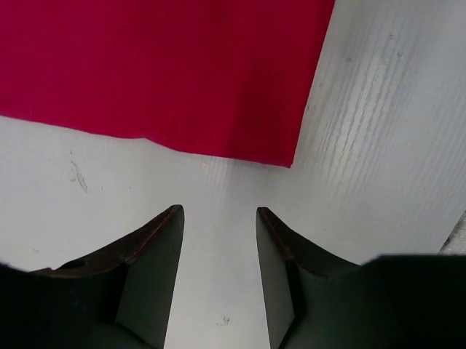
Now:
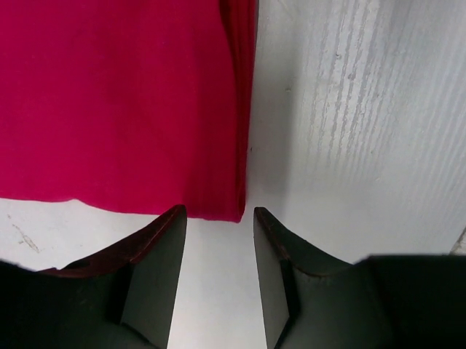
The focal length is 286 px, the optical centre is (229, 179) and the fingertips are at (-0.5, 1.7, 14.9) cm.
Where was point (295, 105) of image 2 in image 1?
[352, 72]
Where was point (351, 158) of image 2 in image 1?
[389, 123]
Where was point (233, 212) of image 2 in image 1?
[286, 159]
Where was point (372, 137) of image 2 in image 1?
[408, 106]
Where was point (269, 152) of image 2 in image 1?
[322, 111]
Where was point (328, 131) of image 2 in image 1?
[374, 98]
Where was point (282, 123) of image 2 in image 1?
[338, 87]
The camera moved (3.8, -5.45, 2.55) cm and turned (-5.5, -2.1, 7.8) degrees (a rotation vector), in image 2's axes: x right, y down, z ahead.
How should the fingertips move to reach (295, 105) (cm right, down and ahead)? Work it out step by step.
Match in image 1: (352, 72)
Lens distortion: small
Corrected for the turn = (352, 72) rotated by (5.5, 2.1, -7.8) degrees = (352, 20)
Disparity in y = 20 − 105 = -85 px
Pixels from centre = 20 − 179 = -159 px
Depth = (focal length × move down − pixels from centre × move ahead) / disparity = (286 × (-5.45) − (-159) × 2.55) / (-85) = (-1558.7 − (-405.45)) / (-85) = -1153.25 / (-85) = 13.6 cm
Right of the camera = (x − centre x) × depth / focal length = (295 − 229) × 13.6 / 286 = 3.1 cm
Down from the camera = (y − centre y) × depth / focal length = (105 − 179) × 13.6 / 286 = -3.5 cm
From the fingertips = (right, down, depth) − fingertips = (3.1, -3.5, 13.6) − (-0.5, 1.7, 14.9) = (3.6, -5.2, -1.3) cm
Would the fingertips close on that exact spot? no
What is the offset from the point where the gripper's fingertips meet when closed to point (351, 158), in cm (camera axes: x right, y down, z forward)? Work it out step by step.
Match in image 1: (389, 123)
Lens distortion: small
Corrected for the turn = (389, 123) rotated by (5.5, 2.1, -7.8) degrees = (396, 69)
Disparity in y = 69 − 158 = -89 px
Pixels from centre = 69 − 179 = -110 px
Depth = (focal length × move down − pixels from centre × move ahead) / disparity = (286 × (-5.45) − (-110) × 2.55) / (-89) = (-1558.7 − (-280.5)) / (-89) = -1278.2 / (-89) = 14.4 cm
Right of the camera = (x − centre x) × depth / focal length = (351 − 229) × 14.4 / 286 = 6.1 cm
Down from the camera = (y − centre y) × depth / focal length = (158 − 179) × 14.4 / 286 = -1.1 cm
From the fingertips = (right, down, depth) − fingertips = (6.1, -1.1, 14.4) − (-0.5, 1.7, 14.9) = (6.6, -2.8, -0.5) cm
Would the fingertips close on that exact spot? no
